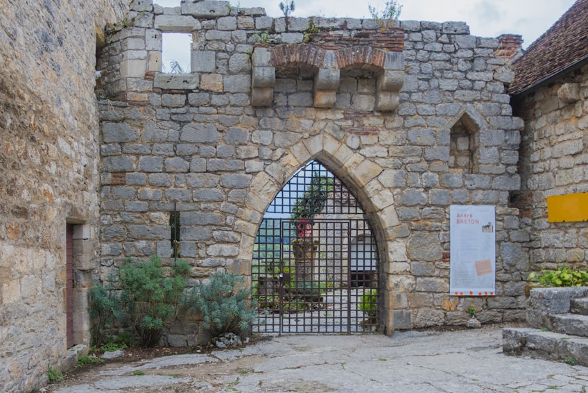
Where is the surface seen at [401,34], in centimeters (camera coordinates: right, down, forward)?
(134, -203, 702)

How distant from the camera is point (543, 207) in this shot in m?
7.18

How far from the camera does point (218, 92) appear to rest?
6.85m

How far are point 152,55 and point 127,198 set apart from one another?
1.79 m

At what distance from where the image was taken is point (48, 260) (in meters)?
4.75

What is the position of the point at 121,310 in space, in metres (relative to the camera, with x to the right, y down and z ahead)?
(-1.93, 1.27, 6.21)

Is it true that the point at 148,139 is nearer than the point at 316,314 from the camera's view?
Yes

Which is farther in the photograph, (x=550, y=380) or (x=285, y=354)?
(x=285, y=354)

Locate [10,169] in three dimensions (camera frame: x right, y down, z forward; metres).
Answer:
(-2.05, -0.20, 4.01)

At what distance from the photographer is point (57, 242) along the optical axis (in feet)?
16.3

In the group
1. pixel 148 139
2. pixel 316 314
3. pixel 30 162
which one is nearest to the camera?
pixel 30 162

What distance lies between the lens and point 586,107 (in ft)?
21.5

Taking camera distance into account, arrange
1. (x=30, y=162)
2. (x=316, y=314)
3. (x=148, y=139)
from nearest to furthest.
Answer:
(x=30, y=162) < (x=148, y=139) < (x=316, y=314)

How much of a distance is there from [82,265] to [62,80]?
1946 millimetres

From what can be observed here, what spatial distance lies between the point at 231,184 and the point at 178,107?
1.15 meters

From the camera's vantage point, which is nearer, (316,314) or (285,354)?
(285,354)

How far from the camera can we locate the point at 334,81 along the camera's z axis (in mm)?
6740

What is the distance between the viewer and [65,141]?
5311mm

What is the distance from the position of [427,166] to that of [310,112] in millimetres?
1656

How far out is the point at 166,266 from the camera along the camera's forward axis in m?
6.66

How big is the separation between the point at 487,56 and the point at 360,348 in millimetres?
4109

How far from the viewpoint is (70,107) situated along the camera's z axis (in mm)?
5503

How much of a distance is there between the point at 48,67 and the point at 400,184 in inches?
169
